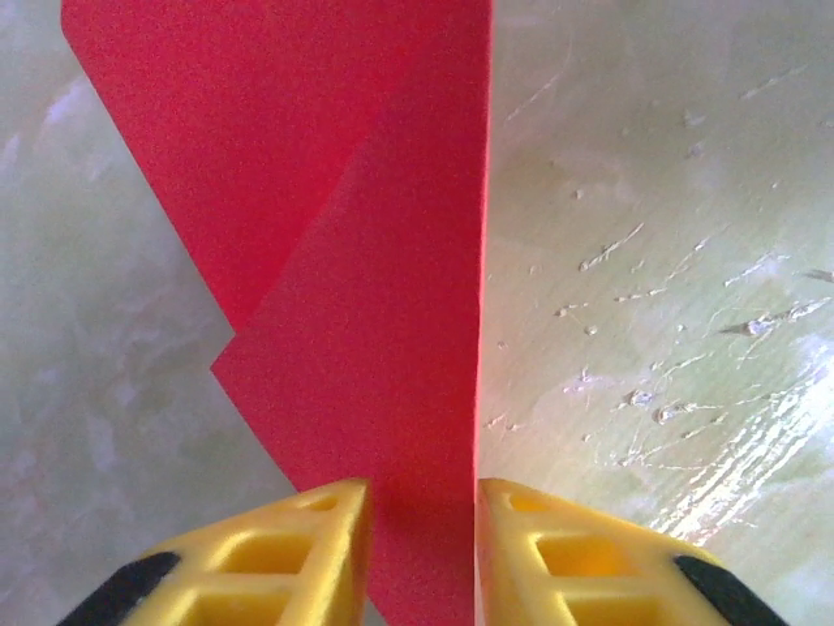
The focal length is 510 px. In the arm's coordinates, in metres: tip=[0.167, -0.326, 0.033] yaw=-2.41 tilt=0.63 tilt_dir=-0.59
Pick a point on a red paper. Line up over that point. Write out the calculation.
Red paper: at (331, 196)
Spot straight below the gripper: (428, 466)
Gap right in the image ≈ -0.023 m
Gap up in the image ≈ 0.058 m
Image right, in the arm's axes = (cos(yaw), sin(yaw)) = (cos(-2.41), sin(-2.41)) = (-0.744, -0.668)
Image up, in the arm's axes = (-sin(yaw), cos(yaw)) = (0.668, -0.744)
Move = gap right × image right + gap up × image up = -0.023 × (-0.744, -0.668) + 0.058 × (0.668, -0.744) = (0.056, -0.028) m
New position = tip + move = (0.167, -0.326) + (0.056, -0.028) = (0.223, -0.354) m
Distance to move = √(0.056² + (-0.028)²) = 0.063 m
Lined up before the move (within 0.02 m)? 0.063 ≥ 0.02, so no
